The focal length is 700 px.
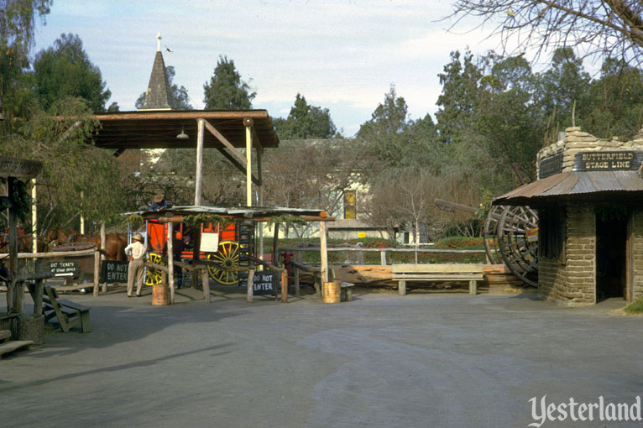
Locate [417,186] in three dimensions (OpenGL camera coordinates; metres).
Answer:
(5.52, 1.57, -40.44)

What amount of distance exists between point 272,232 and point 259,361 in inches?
1502

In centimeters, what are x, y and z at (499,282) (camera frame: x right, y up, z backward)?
(540, -207, -2131)

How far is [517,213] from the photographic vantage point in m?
21.6

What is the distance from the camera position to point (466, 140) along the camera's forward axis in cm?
4166

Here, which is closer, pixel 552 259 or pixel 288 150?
pixel 552 259

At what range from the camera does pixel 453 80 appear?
6600 cm

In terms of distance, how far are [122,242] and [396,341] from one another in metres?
14.0

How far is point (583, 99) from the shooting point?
109 feet

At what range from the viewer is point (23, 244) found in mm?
21219

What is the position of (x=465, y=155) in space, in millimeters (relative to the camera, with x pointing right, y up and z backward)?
(8530, 3457, -41719)

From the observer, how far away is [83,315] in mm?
11961

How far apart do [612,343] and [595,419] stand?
4.67 meters

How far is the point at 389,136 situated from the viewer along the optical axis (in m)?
47.1

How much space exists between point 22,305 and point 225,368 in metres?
3.93

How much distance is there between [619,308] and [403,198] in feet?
84.9

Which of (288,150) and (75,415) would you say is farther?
(288,150)

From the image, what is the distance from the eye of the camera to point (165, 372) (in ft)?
27.9

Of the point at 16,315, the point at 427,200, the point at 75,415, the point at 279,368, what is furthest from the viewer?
the point at 427,200

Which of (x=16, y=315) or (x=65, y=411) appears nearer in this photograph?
(x=65, y=411)

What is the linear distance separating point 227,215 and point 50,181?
14.8 ft

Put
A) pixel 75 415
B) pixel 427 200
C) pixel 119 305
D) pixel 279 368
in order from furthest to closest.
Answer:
1. pixel 427 200
2. pixel 119 305
3. pixel 279 368
4. pixel 75 415

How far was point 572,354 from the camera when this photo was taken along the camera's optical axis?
9.72m
